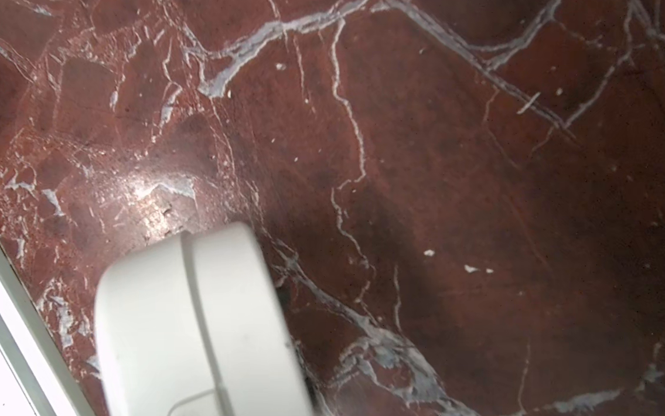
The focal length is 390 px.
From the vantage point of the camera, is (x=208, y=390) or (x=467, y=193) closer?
(x=208, y=390)

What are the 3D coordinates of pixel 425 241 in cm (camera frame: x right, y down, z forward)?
(3.4, 1.3, 16.4)

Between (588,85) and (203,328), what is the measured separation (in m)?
0.158

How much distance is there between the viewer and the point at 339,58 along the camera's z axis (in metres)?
0.165

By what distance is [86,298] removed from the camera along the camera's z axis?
16.1 centimetres

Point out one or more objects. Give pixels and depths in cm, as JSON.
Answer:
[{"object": "white square clock", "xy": [211, 357], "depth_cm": 7.2}]

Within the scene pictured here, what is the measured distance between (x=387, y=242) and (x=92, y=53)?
15.1 cm

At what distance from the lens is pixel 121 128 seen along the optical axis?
0.533ft

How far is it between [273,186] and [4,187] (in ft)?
0.432

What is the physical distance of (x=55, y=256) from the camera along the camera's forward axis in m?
0.161

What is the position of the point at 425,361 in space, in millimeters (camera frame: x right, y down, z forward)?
(34, 56, 164)

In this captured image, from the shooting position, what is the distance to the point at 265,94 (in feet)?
0.538

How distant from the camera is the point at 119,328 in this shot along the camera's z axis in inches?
2.84

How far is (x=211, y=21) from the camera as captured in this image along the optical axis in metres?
0.164

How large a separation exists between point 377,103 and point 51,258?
159 millimetres

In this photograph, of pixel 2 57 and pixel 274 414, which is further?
pixel 2 57

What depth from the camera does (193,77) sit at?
16.4 cm
